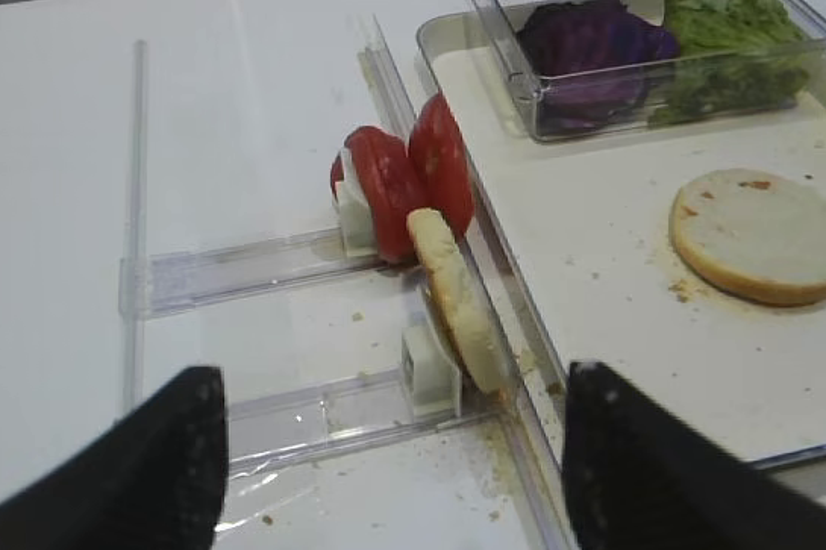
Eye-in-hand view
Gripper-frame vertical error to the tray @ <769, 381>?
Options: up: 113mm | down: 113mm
down: 113mm
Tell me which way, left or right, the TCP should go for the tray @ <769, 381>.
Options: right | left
right
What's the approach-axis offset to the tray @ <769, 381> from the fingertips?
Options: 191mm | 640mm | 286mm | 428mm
191mm
